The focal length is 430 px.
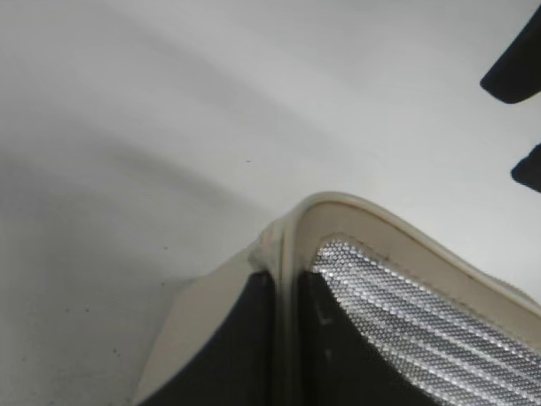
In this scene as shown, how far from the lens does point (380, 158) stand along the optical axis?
307mm

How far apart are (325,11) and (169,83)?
139 millimetres

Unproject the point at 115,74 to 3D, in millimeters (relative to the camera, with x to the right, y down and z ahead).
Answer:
(-92, -77, 261)

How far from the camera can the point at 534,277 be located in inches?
12.68

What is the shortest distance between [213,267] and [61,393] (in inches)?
3.63

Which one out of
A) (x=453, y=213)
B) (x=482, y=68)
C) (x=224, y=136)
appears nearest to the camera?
(x=224, y=136)

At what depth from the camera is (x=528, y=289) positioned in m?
0.317

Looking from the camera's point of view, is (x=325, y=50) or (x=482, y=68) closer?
(x=325, y=50)

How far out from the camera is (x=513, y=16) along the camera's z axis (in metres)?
0.403

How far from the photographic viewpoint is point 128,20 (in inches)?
10.77

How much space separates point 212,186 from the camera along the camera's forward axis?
261 millimetres

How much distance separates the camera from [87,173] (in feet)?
0.789

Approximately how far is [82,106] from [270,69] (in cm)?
12.3

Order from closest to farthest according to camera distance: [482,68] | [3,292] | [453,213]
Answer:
[3,292] < [453,213] < [482,68]

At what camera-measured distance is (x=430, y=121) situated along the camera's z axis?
33.2 centimetres

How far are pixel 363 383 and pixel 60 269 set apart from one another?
7.66 inches

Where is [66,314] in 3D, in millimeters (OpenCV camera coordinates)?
(-100, 55, 219)

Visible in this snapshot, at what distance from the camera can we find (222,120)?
0.276 metres

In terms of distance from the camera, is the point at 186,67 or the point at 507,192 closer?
the point at 186,67

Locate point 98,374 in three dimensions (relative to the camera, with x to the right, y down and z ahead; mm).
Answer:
(-83, 83, 216)

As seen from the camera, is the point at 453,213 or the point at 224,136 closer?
the point at 224,136

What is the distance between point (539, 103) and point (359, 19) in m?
0.179

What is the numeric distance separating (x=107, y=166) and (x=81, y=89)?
49 mm
